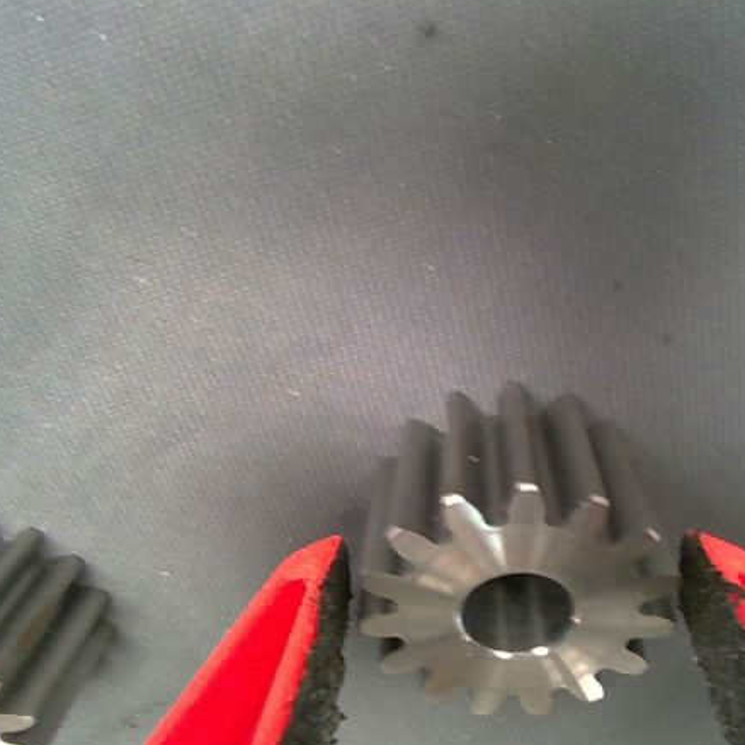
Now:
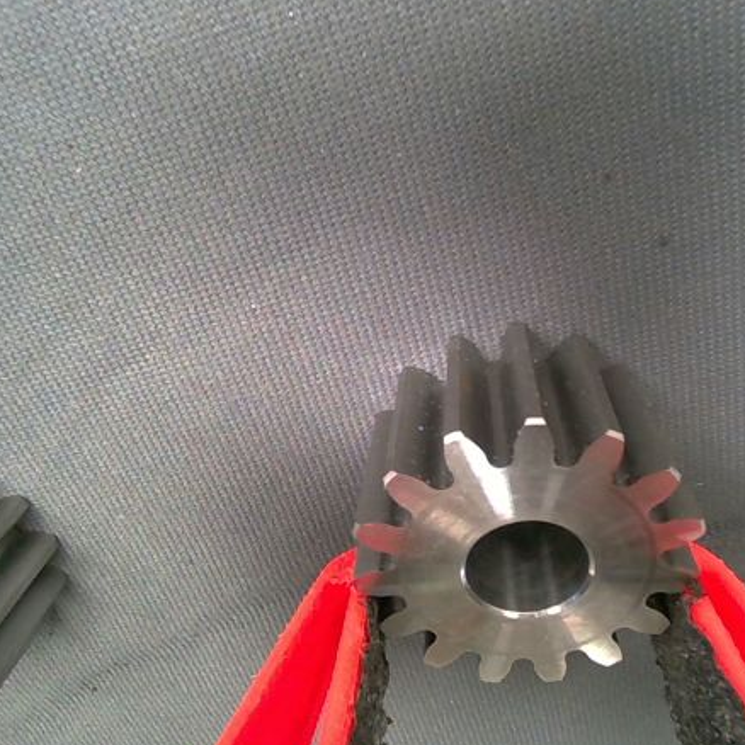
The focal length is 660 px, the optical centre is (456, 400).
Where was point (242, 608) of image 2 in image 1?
hidden
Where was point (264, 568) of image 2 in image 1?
hidden
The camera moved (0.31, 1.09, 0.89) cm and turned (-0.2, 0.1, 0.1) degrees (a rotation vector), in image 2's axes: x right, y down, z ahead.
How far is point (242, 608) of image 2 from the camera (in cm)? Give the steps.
Same point in image 1: hidden, so can't triangulate
Depth: about 11.2 cm
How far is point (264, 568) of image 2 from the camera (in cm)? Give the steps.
Same point in image 1: hidden, so can't triangulate
Depth: about 10.8 cm
